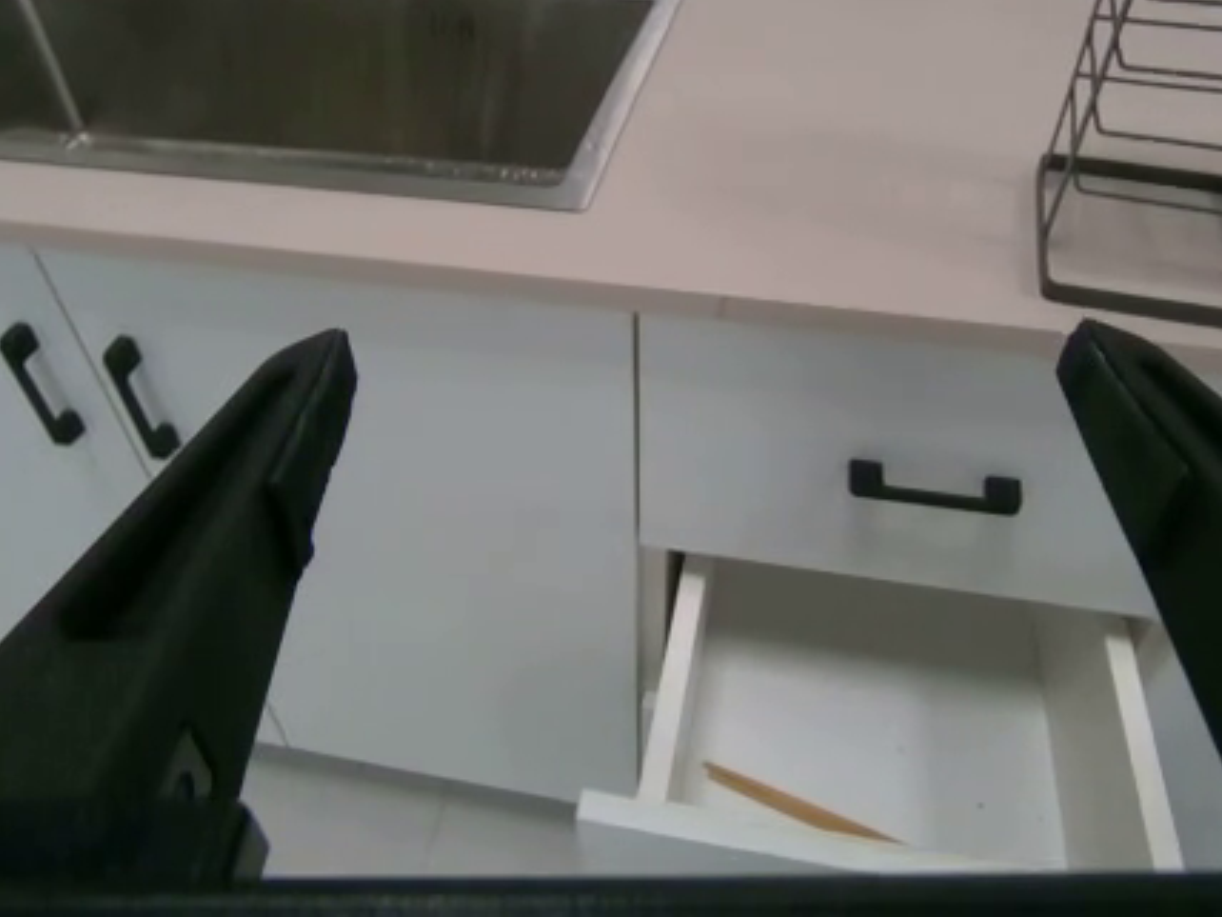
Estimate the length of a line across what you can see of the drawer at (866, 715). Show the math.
True size ≈ 31.9 cm
Edge pixels: (655, 715), (1146, 715)
Apparent size = 1146 - 655 = 491 px
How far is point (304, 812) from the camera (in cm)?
100.0
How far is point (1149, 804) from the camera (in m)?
0.567
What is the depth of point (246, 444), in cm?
10.5
